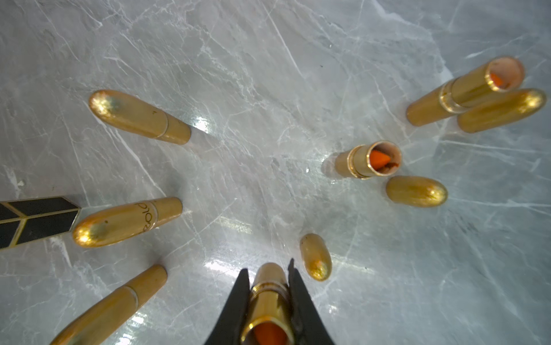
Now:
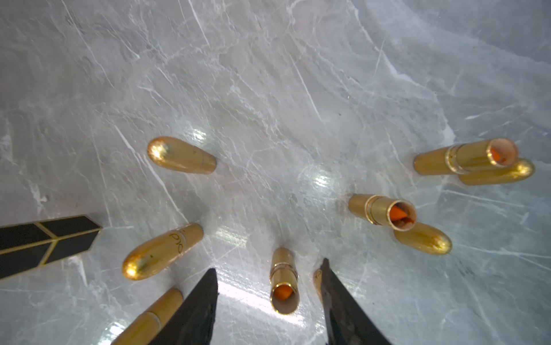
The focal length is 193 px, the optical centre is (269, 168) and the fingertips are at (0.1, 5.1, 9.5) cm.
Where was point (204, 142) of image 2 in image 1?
[176, 111]
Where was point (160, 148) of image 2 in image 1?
[103, 101]
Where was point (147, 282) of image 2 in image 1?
[130, 260]
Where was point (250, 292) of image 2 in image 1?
[234, 264]
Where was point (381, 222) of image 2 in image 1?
[365, 173]
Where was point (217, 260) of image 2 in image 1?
[198, 233]
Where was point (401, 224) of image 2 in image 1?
[386, 170]
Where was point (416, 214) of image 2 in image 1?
[402, 160]
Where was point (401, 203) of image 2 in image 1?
[382, 144]
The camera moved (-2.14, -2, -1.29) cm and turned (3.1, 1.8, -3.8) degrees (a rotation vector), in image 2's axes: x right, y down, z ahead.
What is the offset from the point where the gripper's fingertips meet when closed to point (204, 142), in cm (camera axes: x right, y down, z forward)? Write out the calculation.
Match in image 1: (176, 111)
Lens distortion: small
Without the rotation = (176, 111) rotated by (-3.1, -1.8, 3.8) degrees = (174, 115)
Disparity in x = 174 - 204 = -30 px
Pixels from centre = 174 - 269 = -95 px
Depth = (focal length · move right - pixels from centre · move ahead) / disparity = (193 · (-2.14) - (-95) · (-1.29)) / (-30) = (-413.02 - 122.55) / (-30) = -535.57 / (-30) = 17.9 cm
Right of the camera ≈ -6.0 cm
Down from the camera ≈ -2.2 cm
Offset = (right, down, depth) - fingertips = (-6.0, -2.2, 17.9) - (0.1, 5.1, 9.5) = (-6.1, -7.3, 8.4) cm
If I closed now, would that point be between the fingertips? no
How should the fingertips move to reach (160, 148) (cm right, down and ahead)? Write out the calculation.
Match in image 1: (103, 101)
Lens distortion: small
Without the rotation = (103, 101) rotated by (-3.1, -1.8, 3.8) degrees = (100, 100)
Disparity in x = 100 - 160 = -60 px
Pixels from centre = 100 - 269 = -169 px
Depth = (focal length · move right - pixels from centre · move ahead) / disparity = (193 · (-2.14) - (-169) · (-1.29)) / (-60) = (-413.02 - 218.01) / (-60) = -631.03 / (-60) = 10.5 cm
Right of the camera = (x - centre x) · depth / focal length = (160 - 269) · 10.5 / 193 = -5.9 cm
Down from the camera = (y - centre y) · depth / focal length = (148 - 168) · 10.5 / 193 = -1.1 cm
Offset = (right, down, depth) - fingertips = (-5.9, -1.1, 10.5) - (0.1, 5.1, 9.5) = (-6.0, -6.2, 1.0) cm
If I closed now, would that point be between the fingertips? no
